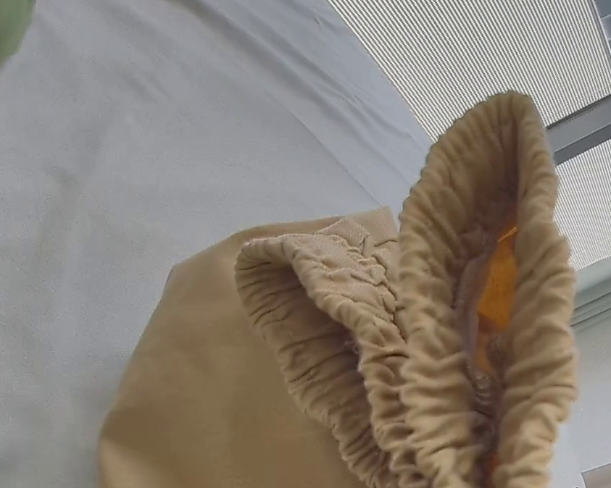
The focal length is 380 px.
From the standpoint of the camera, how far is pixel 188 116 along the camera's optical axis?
35.1 centimetres

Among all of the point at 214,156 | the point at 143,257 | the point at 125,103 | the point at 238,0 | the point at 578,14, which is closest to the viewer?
the point at 143,257

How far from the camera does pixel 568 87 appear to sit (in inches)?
43.45

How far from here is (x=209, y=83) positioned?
39.2 cm

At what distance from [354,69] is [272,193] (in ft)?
1.851

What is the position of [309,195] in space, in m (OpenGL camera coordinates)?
(0.003, 0.054, -0.433)

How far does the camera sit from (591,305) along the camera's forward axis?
57.97 inches

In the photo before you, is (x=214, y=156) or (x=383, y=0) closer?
(x=214, y=156)

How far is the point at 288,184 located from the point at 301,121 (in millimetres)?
127

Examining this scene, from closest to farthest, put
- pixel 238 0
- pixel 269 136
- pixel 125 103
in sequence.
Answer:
pixel 125 103, pixel 269 136, pixel 238 0

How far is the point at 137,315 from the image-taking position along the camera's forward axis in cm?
23.5

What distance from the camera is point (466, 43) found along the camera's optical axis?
1.086 meters

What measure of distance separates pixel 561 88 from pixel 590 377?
1440 mm

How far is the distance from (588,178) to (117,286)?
1607 mm

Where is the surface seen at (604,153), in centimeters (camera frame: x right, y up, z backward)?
(112.0, 40.4, -114.0)

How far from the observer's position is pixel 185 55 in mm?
382

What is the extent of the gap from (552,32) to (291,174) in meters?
1.166

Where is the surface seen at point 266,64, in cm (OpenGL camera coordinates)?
(-6.1, 23.2, -49.4)

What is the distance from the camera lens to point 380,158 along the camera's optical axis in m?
0.678

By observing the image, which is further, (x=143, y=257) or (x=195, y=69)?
(x=195, y=69)

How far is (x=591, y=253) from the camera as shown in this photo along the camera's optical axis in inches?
56.87

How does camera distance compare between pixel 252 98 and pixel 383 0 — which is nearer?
pixel 252 98

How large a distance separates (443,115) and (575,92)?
51.7cm
